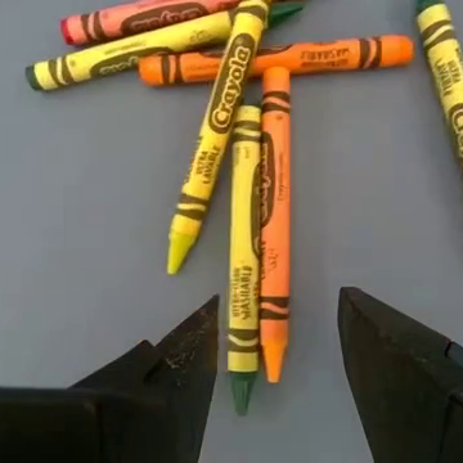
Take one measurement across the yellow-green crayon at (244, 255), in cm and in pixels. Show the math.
Physical span ≈ 9.0 cm
Edges: (242, 414), (246, 106)
Span in pixels = √((246 - 242)² + (414 - 106)²) = 308 px
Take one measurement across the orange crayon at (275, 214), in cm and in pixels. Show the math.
Physical span ≈ 9.2 cm
Edges: (275, 67), (275, 382)
Span in pixels = 382 - 67 = 315 px
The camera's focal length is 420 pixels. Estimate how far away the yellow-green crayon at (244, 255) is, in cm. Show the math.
Distance = focal length × physical span / span in pixels = 420 × 9.0 / 308 = 12.3 cm
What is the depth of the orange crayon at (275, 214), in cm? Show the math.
Distance = focal length × physical span / span in pixels = 420 × 9.2 / 315 = 12.3 cm
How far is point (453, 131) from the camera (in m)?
0.12
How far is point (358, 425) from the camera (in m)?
0.12
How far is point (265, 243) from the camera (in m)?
0.12
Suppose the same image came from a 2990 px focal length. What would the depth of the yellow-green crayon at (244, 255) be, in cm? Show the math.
Distance = focal length × physical span / span in pixels = 2990 × 9.0 / 308 = 87.4 cm
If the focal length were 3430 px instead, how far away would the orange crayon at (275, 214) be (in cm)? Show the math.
Distance = focal length × physical span / span in pixels = 3430 × 9.2 / 315 = 100.2 cm
